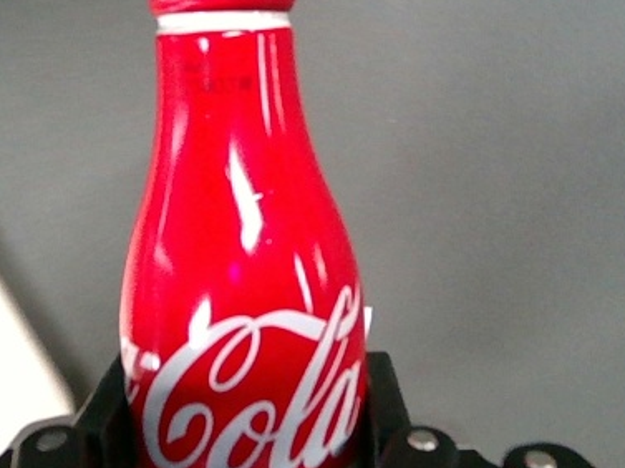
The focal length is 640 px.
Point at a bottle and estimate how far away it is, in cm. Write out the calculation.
Position in the image: (242, 344)
Endpoints: (131, 241), (345, 233)
Span in pixels = √((345 - 131)² + (241 - 233)²) = 214 px
True span ≈ 4.0 cm
Depth = focal length · true span / span in pixels = 640 · 4.0 / 214 = 12.0 cm
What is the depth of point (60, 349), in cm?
31.3
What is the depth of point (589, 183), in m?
0.320
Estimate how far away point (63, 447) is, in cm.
10.5
